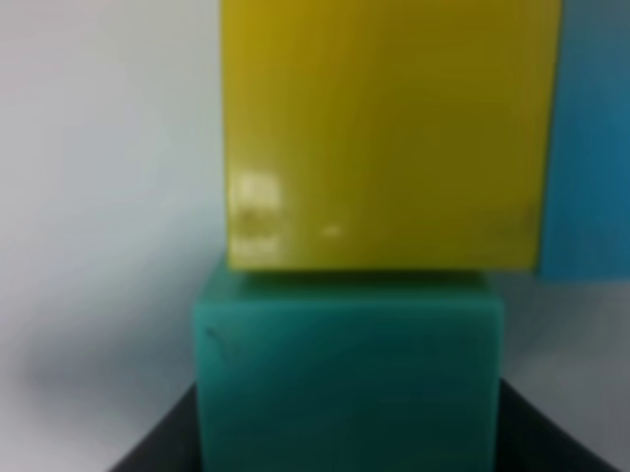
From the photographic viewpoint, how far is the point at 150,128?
0.120 meters

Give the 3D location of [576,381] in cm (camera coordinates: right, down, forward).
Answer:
(4.9, 2.6, 11.1)

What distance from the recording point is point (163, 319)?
12.8cm

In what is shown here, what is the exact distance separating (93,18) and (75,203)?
37 millimetres

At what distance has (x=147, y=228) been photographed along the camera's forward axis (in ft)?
0.408

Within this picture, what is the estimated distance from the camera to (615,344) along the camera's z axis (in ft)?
0.408

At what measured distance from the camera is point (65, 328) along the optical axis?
0.130 m

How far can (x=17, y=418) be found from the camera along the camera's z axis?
0.435 feet

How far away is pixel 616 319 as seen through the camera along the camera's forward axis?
0.123m

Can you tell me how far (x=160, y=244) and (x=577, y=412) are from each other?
0.288 feet

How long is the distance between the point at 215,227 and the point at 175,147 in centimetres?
1.8

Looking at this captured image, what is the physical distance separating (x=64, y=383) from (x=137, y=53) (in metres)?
0.073

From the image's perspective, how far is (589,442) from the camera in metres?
0.107

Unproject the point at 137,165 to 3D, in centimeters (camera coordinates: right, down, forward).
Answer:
(-3.6, -1.5, 12.2)

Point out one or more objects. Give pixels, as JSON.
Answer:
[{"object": "teal-green cube", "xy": [345, 379]}, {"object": "blue cube", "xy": [596, 138]}, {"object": "yellow cube", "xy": [389, 128]}]
